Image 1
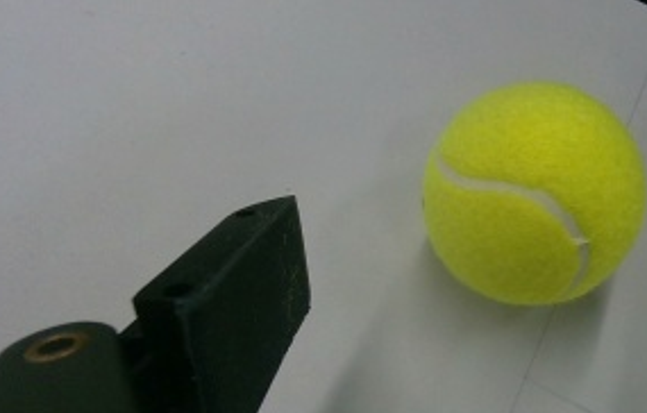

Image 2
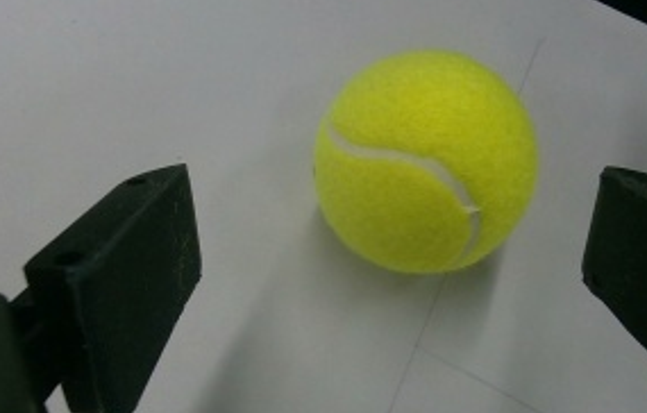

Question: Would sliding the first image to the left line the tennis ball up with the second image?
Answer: yes

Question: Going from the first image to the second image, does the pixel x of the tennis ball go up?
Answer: no

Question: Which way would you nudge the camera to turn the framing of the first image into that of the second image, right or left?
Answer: right

